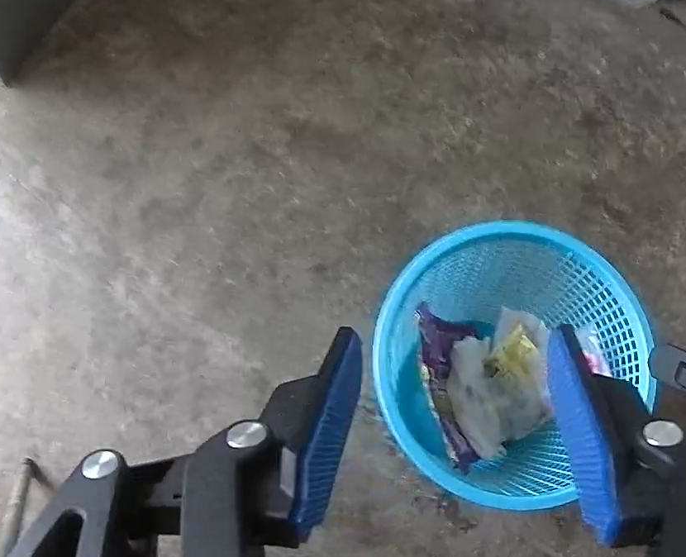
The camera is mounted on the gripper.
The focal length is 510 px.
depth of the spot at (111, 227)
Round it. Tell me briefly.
Depth: 66 centimeters.
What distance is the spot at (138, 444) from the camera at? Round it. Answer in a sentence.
Its depth is about 57 centimeters.
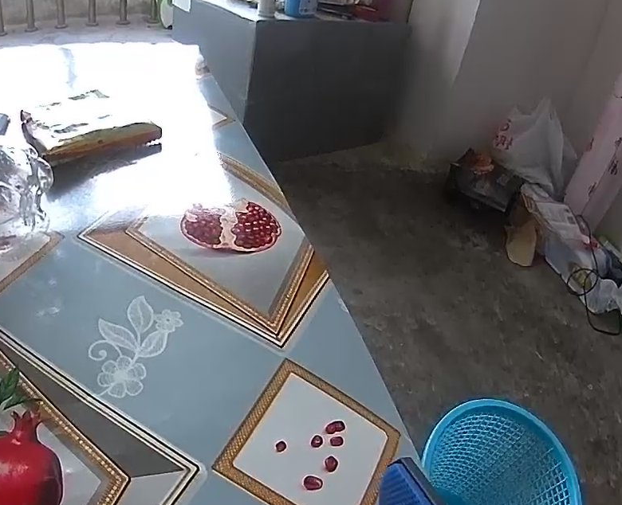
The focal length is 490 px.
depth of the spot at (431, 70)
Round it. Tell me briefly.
Depth: 138 centimeters.
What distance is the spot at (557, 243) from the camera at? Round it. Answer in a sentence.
Its depth is about 126 centimeters.
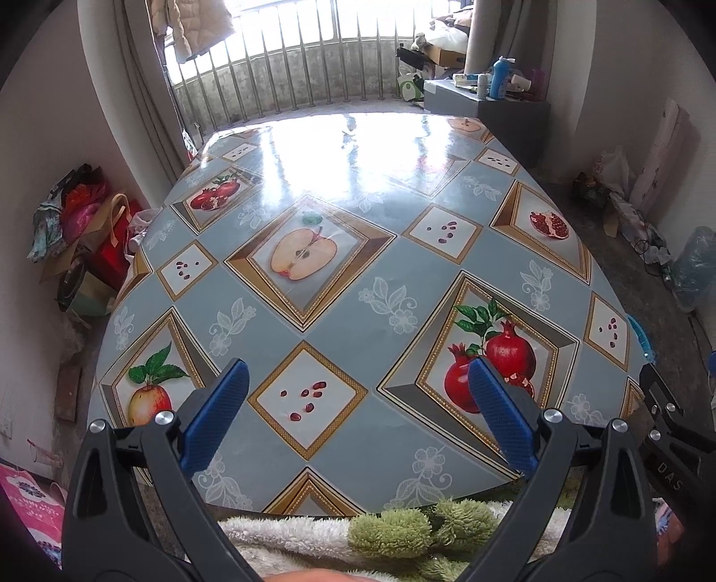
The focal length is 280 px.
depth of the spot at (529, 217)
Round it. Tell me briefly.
Depth: 28 centimeters.
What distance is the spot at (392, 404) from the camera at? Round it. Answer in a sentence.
Its depth is about 18 centimeters.
